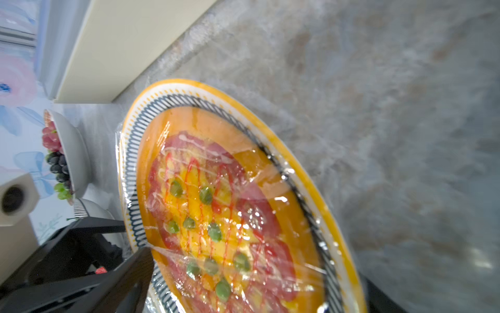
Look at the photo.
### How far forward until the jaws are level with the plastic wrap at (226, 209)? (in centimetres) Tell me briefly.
The plastic wrap at (226, 209): 1.9 cm.

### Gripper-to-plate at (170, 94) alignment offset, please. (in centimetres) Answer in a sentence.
Correction is 4.6 cm left and 7.1 cm up.

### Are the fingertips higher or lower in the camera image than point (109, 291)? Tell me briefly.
The fingertips are higher in the camera image.

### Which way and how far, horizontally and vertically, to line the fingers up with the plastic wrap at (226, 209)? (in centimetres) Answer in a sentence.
That's 0.9 cm left and 1.4 cm up.

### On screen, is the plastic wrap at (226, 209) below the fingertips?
No.

